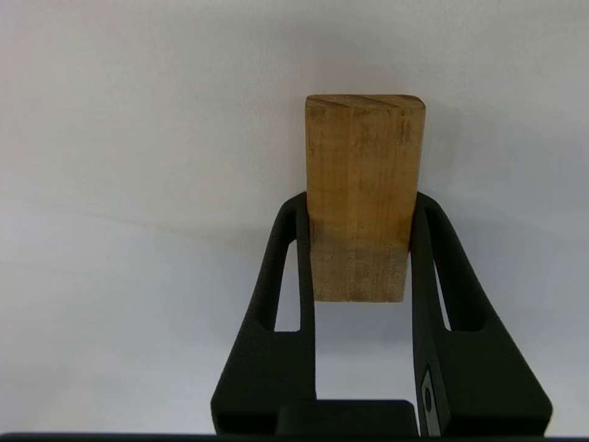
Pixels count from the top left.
camera range to point (59, 320) = 18.8cm
camera range to point (50, 80) = 14.4cm
camera range to point (351, 150) = 11.5cm
